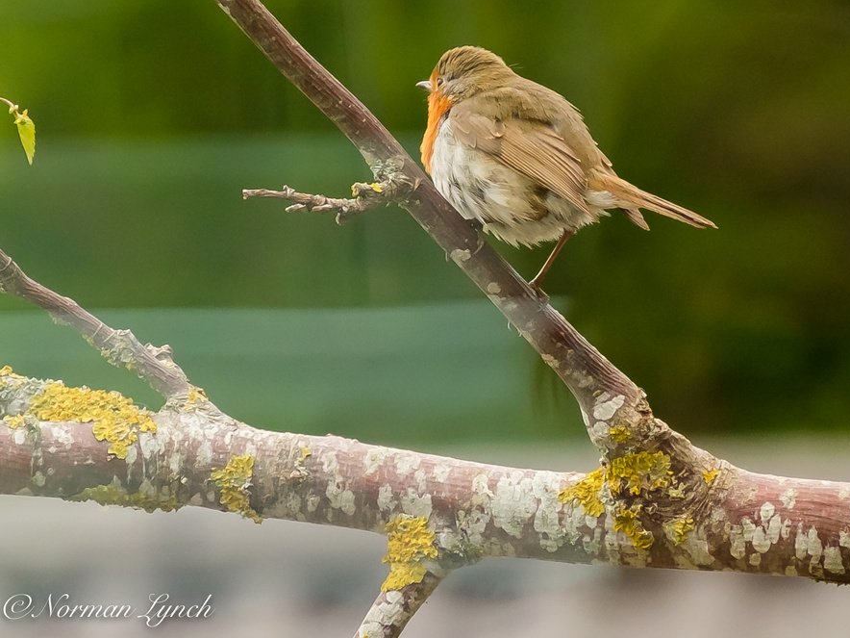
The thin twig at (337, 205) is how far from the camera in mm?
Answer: 511 mm
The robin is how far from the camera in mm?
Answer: 588 mm
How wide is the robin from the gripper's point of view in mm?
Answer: 60 mm
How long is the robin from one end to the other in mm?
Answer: 131 mm
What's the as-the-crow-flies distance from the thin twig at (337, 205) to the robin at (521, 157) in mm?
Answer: 100 mm
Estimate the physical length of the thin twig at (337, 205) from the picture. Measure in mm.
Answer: 59 mm
